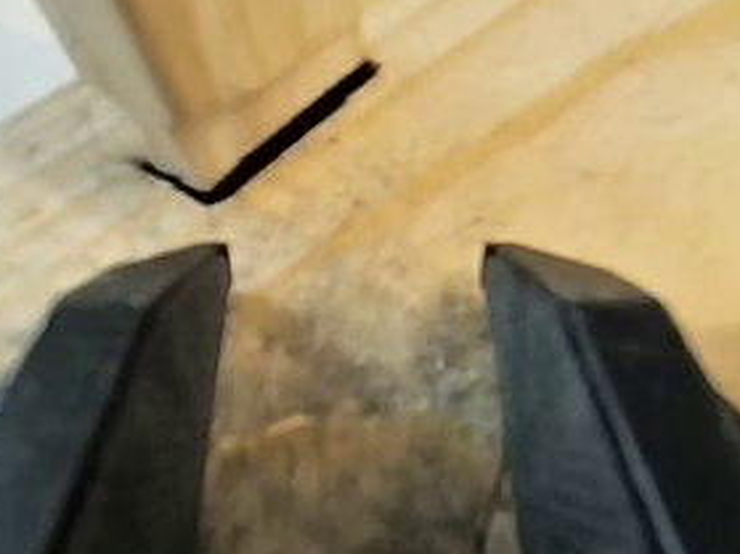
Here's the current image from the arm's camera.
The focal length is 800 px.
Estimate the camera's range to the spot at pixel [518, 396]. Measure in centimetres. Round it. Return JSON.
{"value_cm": 9}
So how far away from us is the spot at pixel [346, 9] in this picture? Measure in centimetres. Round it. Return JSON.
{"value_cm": 12}
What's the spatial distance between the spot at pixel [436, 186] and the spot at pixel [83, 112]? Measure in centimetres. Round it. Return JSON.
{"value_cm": 6}
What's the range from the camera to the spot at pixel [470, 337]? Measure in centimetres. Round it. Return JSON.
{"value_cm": 11}
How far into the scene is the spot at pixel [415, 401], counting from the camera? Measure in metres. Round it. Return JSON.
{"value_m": 0.10}
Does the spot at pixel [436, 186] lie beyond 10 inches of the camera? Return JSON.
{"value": false}
